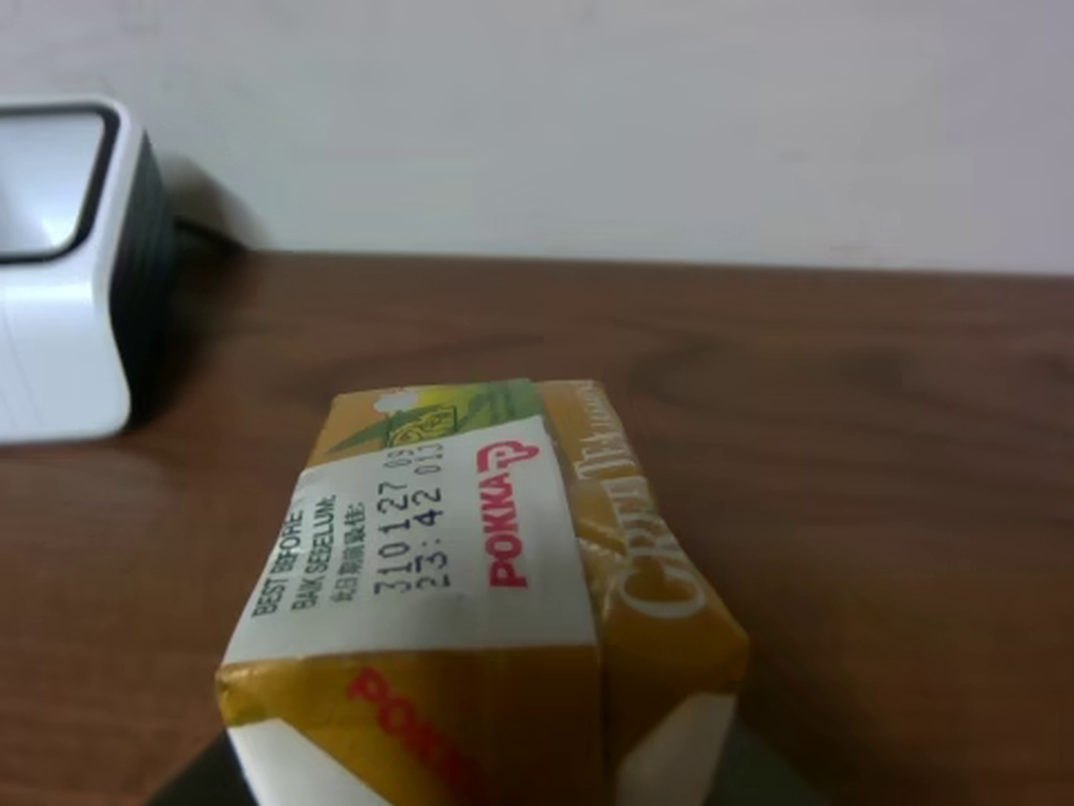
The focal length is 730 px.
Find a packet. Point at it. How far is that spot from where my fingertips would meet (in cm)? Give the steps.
Where the fingertips would meet: pixel (463, 666), depth ≈ 9.5 cm
Packet: pixel (488, 648), depth ≈ 5.9 cm
Forward = object depth − fingertip depth = 5.9 − 9.5 = -3.6 cm
Right of the fingertips ≈ 0.2 cm
Down from the fingertips ≈ -1.5 cm
Distance = √(forward² + right² + down²) = √((-3.6)² + 0.2² + (-1.5)²) = 3.9 cm
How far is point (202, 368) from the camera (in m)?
0.310
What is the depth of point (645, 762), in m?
0.060
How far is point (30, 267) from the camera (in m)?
0.246
